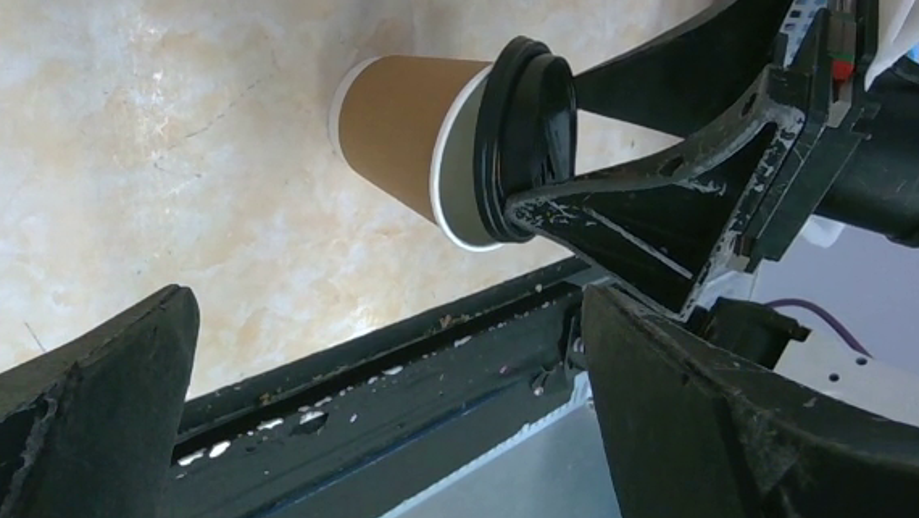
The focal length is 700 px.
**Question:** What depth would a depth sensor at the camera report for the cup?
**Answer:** The depth is 30.6 centimeters.

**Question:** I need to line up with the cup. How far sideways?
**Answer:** I'd say 0.8 centimeters to the right.

